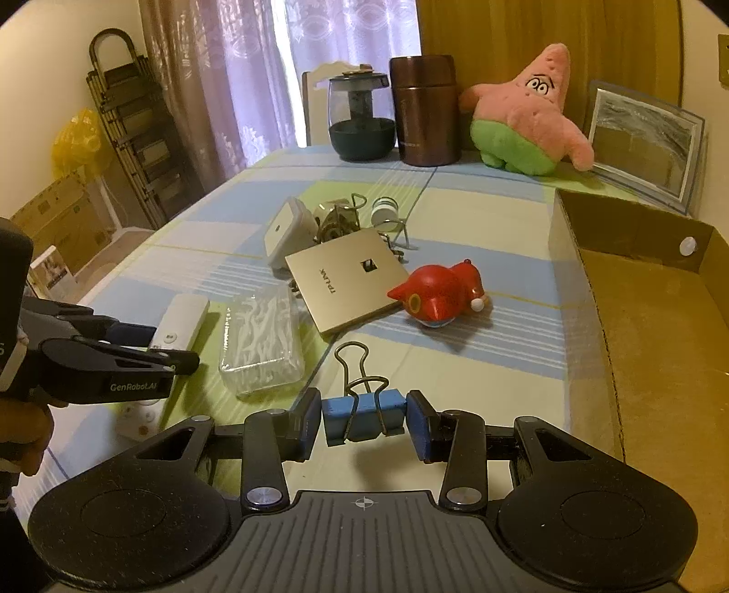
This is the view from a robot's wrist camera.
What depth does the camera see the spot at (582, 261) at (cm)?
I'd estimate 18.3 cm.
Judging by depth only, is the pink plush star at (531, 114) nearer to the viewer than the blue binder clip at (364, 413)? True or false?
False.
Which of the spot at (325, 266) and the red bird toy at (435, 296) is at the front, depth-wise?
The red bird toy at (435, 296), it seems.
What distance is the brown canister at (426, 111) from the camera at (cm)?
About 46.6 cm.
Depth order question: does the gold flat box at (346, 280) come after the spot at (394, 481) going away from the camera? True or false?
True.
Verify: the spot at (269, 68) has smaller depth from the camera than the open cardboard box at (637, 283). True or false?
False.
